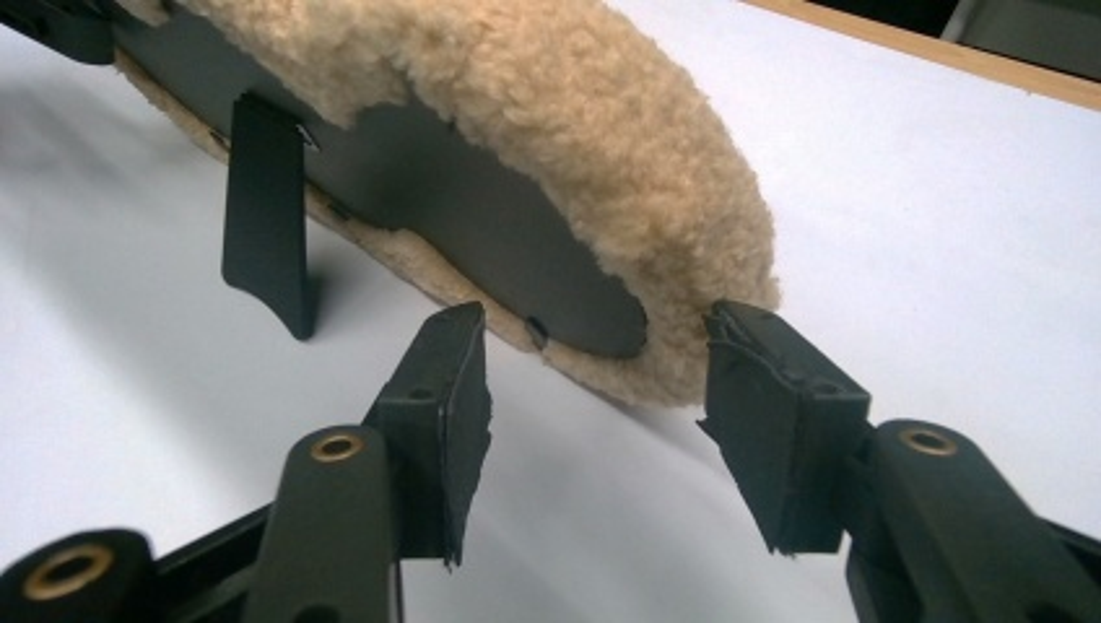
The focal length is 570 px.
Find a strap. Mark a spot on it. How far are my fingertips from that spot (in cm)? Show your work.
Where the fingertips would meet: pixel (594, 344), depth ~ 11.2 cm
Strap: pixel (266, 216), depth ~ 20.0 cm
Forward = object depth - fingertip depth = 20.0 - 11.2 = 8.8 cm
Right of the fingertips ~ -11.0 cm
Down from the fingertips ~ -4.0 cm
Straight-line distance = sqrt(forward**2 + right**2 + down**2) = sqrt(8.8**2 + (-11.0)**2 + (-4.0)**2) = 14.6 cm
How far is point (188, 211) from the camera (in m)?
0.242
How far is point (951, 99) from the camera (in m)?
0.327
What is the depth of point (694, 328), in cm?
12.4
